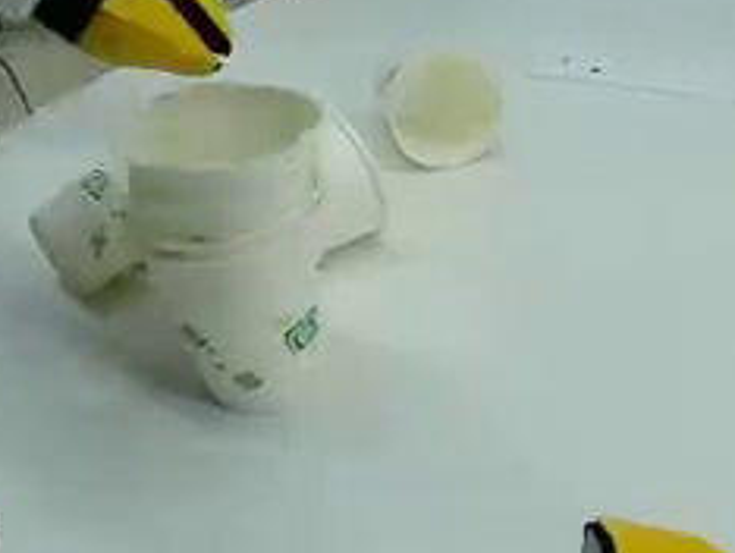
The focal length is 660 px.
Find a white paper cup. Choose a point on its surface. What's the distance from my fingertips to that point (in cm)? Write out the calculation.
Where the fingertips would meet: at (336, 478), depth ≈ 12.8 cm
White paper cup: at (444, 98), depth ≈ 40.3 cm
Forward = object depth - fingertip depth = 40.3 - 12.8 = 27.5 cm
Right of the fingertips ≈ 9.1 cm
Down from the fingertips ≈ -12.3 cm
Distance = √(forward² + right² + down²) = √(27.5² + 9.1² + (-12.3)²) = 31.5 cm
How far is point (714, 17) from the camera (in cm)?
63.9
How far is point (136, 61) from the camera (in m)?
0.22
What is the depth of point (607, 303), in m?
0.28
